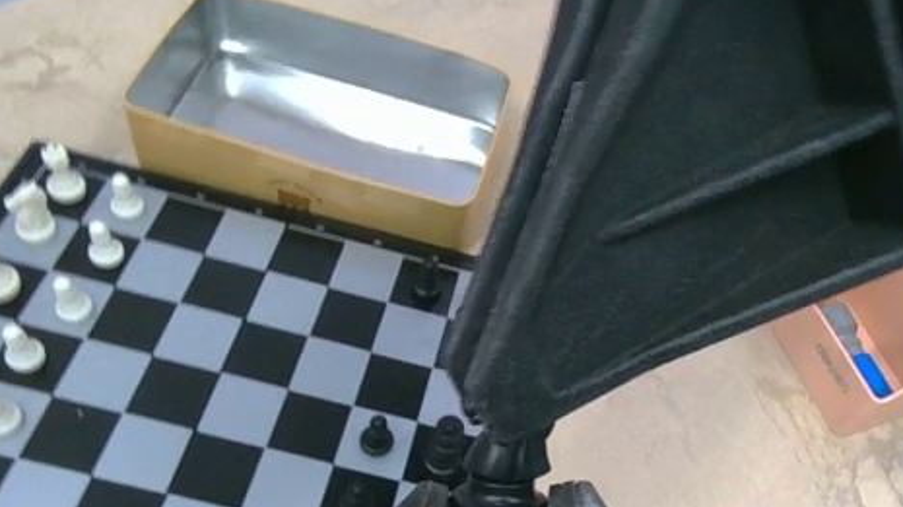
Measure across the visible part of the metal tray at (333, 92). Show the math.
Actual span ~ 19.4 cm
Edge pixels: (161, 42), (490, 141)
Apparent span = sqrt((490 - 161)**2 + (141 - 42)**2) = 344 px
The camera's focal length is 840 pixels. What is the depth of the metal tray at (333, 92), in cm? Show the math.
Depth = focal length * actual span / apparent span = 840 * 19.4 / 344 = 47.4 cm
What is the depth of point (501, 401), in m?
0.132
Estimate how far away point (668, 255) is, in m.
0.135
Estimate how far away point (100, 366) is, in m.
0.380
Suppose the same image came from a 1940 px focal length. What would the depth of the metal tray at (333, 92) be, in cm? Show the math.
Depth = focal length * actual span / apparent span = 1940 * 19.4 / 344 = 109.4 cm
